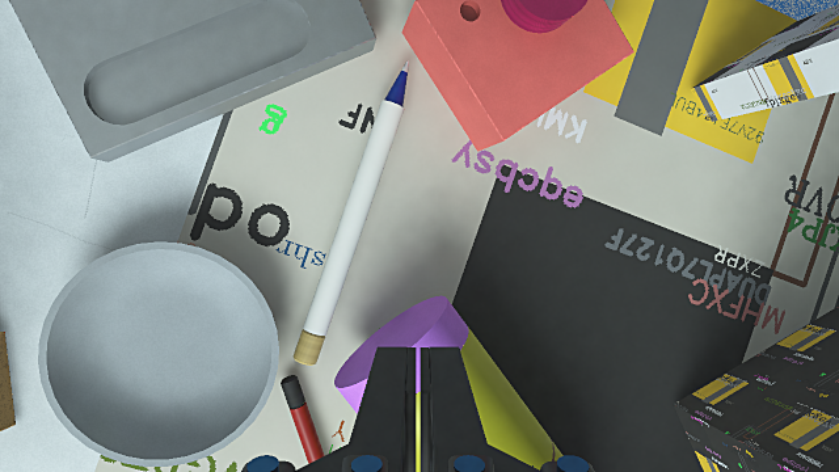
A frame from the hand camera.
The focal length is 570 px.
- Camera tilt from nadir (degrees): 10
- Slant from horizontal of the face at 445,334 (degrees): 40
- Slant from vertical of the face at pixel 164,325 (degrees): 90
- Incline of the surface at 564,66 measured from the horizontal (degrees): 0
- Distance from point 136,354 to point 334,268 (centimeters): 9
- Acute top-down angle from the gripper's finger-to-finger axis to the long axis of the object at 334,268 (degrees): 71
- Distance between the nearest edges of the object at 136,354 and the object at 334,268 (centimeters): 1
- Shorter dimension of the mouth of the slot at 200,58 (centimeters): 3
